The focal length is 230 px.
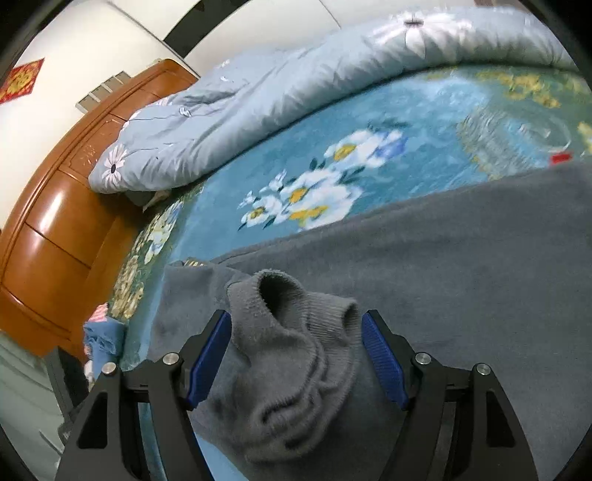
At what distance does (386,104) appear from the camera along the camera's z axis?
23.8cm

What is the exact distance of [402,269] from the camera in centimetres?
11.6

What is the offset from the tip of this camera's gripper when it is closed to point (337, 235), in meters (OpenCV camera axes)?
(0.027, -0.049, 0.018)

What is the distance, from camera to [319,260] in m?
0.15

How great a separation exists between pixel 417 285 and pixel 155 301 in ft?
1.33

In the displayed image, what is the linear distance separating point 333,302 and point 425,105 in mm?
258

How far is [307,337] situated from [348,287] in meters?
0.04

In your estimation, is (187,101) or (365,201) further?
(187,101)

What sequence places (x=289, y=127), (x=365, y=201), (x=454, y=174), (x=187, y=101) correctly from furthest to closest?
1. (x=187, y=101)
2. (x=289, y=127)
3. (x=365, y=201)
4. (x=454, y=174)

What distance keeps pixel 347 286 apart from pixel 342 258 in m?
0.02

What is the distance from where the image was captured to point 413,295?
10.5 cm

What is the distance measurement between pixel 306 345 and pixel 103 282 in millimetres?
898

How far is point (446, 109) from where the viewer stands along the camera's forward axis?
0.563ft

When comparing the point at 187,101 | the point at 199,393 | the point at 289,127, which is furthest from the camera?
the point at 187,101

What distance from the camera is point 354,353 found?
4.14 inches

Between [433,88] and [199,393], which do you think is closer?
[199,393]

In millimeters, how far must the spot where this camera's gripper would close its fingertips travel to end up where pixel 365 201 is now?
118

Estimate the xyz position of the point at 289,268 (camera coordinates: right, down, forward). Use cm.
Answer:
(-0.3, 1.0, 15.8)

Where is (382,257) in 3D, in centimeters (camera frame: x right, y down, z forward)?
(5.1, 0.2, 12.6)

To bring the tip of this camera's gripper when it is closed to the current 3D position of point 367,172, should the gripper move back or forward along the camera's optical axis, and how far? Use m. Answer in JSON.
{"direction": "forward", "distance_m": 0.072}

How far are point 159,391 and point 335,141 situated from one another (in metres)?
0.30

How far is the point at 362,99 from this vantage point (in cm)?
27.7

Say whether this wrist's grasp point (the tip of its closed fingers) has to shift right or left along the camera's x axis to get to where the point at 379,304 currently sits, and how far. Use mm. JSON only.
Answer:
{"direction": "right", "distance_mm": 45}

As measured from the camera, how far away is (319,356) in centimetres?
10.2

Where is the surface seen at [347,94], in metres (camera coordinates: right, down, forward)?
(0.088, -0.266, 0.303)

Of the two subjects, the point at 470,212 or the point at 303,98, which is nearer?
the point at 470,212

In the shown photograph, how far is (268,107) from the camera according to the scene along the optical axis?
0.36 metres
